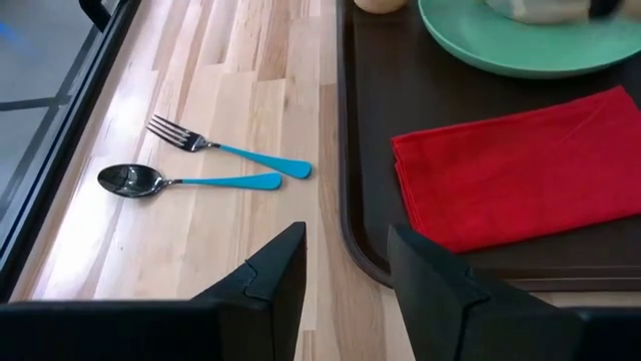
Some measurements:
Operator: if the hand moves 10 cm straight ahead, does it still fall short of the tray at pixel <373, 150>
Write 1 for yes and 0 for no.
Robot: 1
Operator: What lateral offset do the fingertips have to make up to be aligned with the tray at pixel <373, 150>? Give it in centimeters. Leave out the unit. Use signs: + is right.
Robot: 4.1
